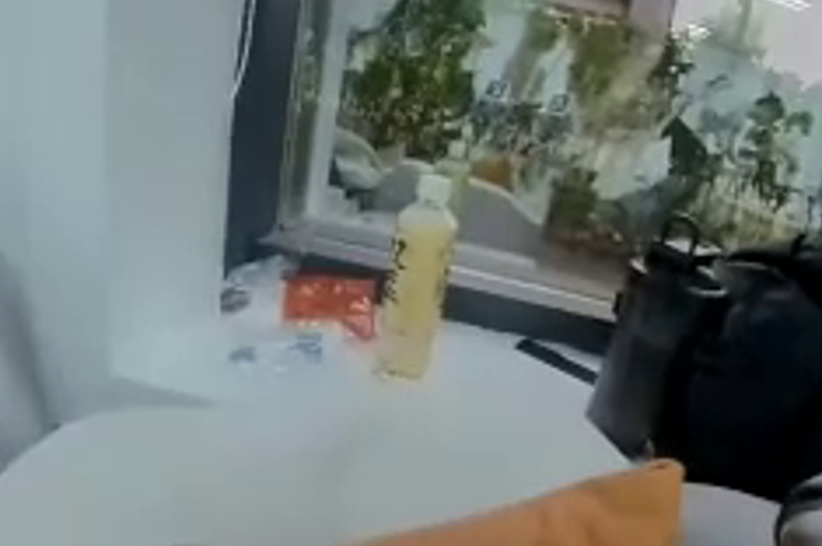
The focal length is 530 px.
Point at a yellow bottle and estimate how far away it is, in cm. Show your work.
Pixel: (421, 274)
Edges: (399, 379), (436, 172)
Size in the image = √((436 − 399)² + (379 − 172)²) = 210 px
Physical size ≈ 21.5 cm
Distance = focal length × physical size ÷ size in the image = 530 × 21.5 ÷ 210 = 54.3 cm
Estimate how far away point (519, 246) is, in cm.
78.0
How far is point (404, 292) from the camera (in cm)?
51.4
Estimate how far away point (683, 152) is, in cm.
67.6
